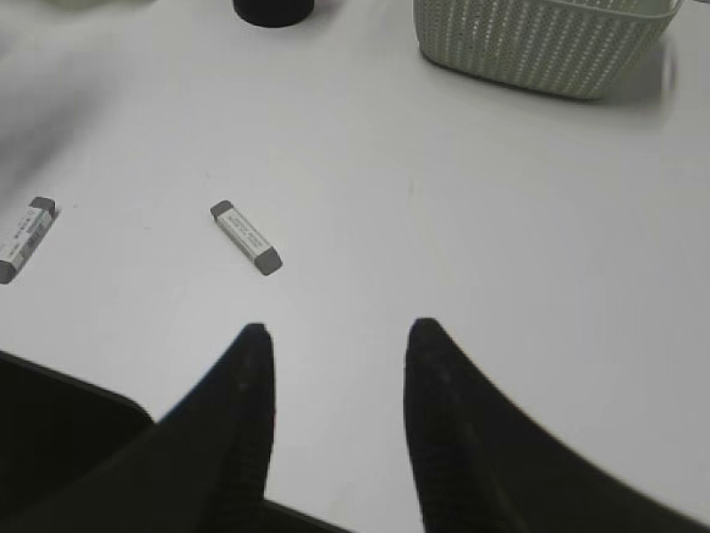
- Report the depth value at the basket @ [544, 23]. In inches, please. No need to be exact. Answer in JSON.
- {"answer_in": 17}
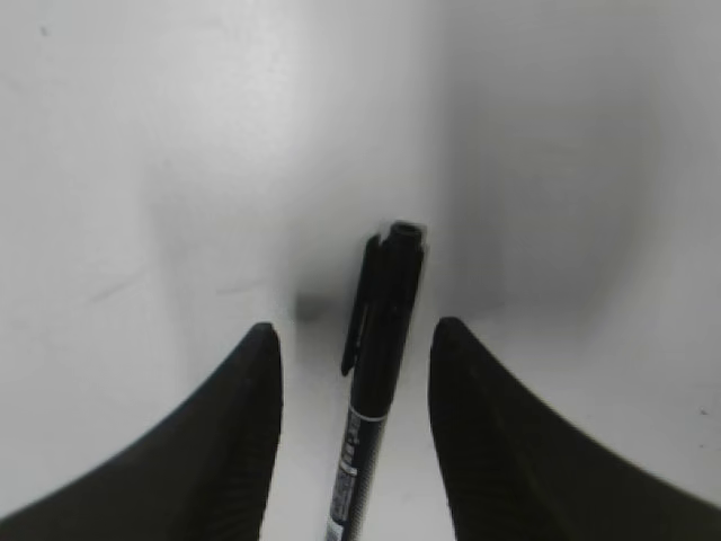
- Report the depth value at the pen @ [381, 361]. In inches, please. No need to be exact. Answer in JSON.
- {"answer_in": 5}
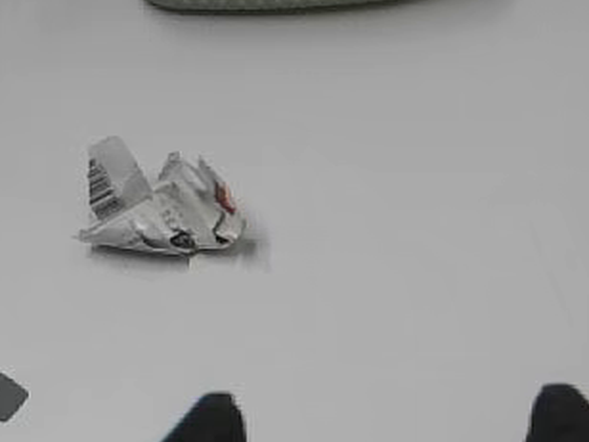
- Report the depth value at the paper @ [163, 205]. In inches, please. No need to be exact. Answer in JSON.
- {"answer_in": 17}
